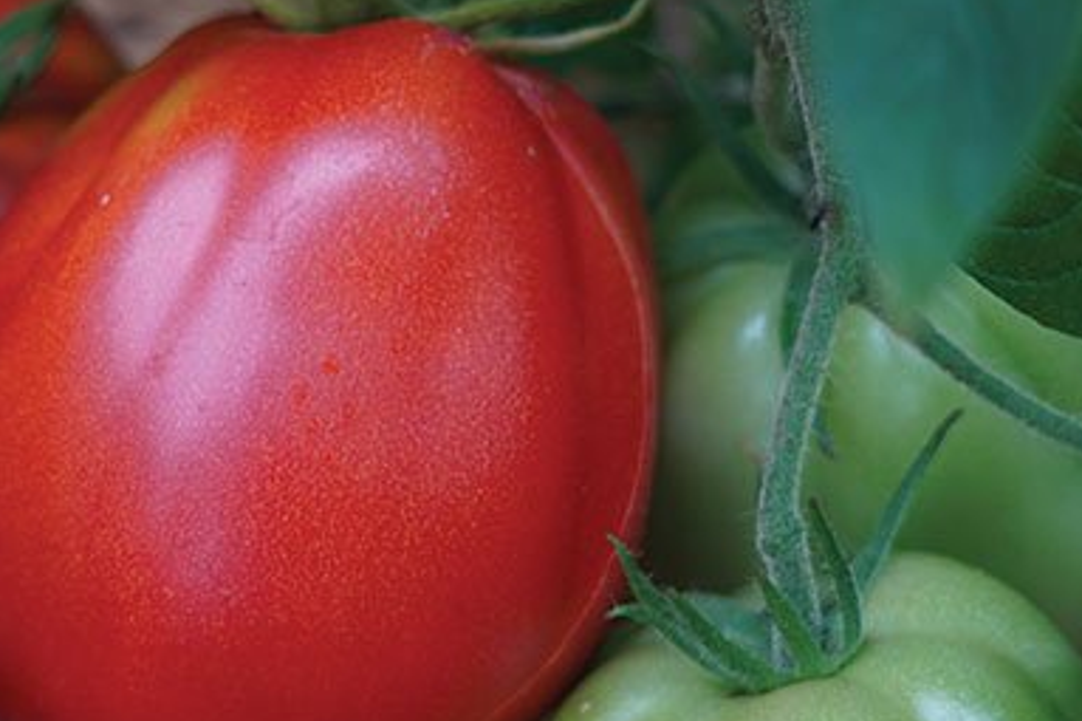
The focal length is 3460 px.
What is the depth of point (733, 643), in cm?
34.2
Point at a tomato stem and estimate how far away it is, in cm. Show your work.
Location: (800, 425)
Edges: (778, 600), (834, 210)
Span in the image = √((834 − 778)² + (600 − 210)²) = 394 px
Actual span ≈ 3.9 cm
Depth = focal length × actual span / span in the image = 3460 × 3.9 / 394 = 34.2 cm
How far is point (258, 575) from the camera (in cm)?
34.9
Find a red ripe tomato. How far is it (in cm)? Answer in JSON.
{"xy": [292, 428], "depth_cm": 34.6}
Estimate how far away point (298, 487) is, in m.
0.35
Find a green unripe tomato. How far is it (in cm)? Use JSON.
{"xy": [888, 425], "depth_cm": 38.5}
